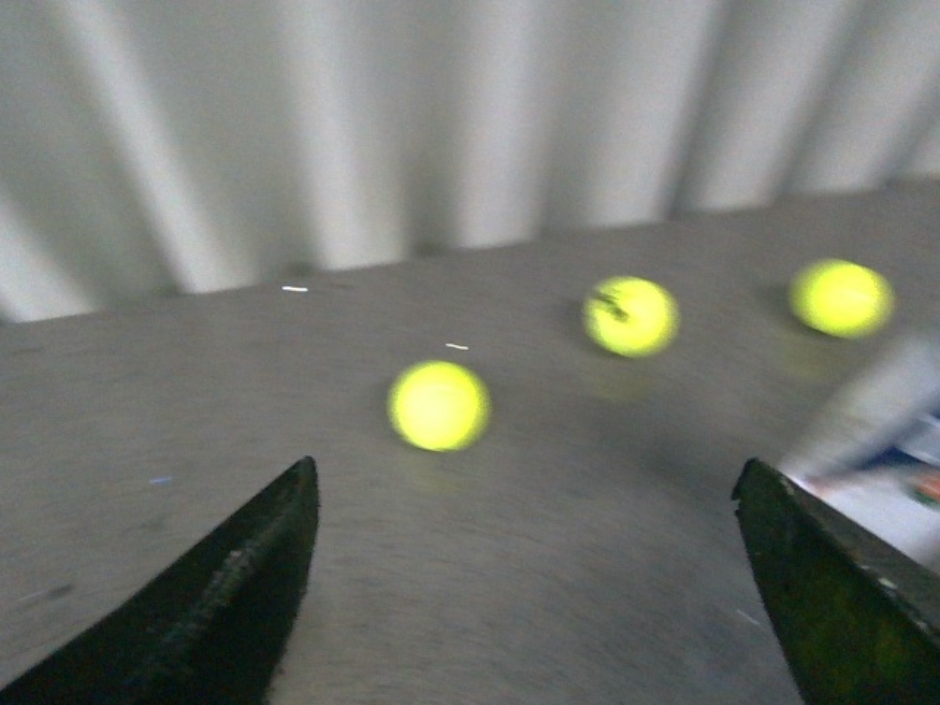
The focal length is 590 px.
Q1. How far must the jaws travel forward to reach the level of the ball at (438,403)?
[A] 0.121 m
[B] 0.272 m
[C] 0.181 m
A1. B

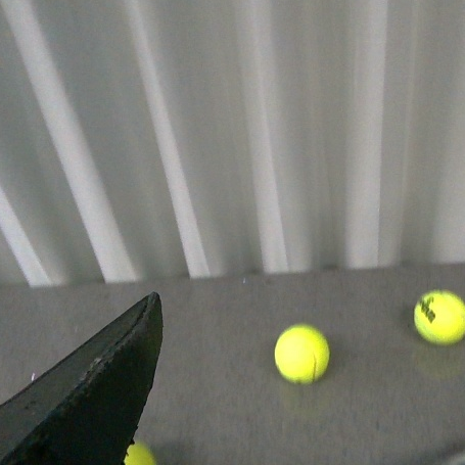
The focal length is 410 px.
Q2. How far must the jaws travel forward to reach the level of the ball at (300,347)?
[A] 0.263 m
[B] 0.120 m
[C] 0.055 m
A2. A

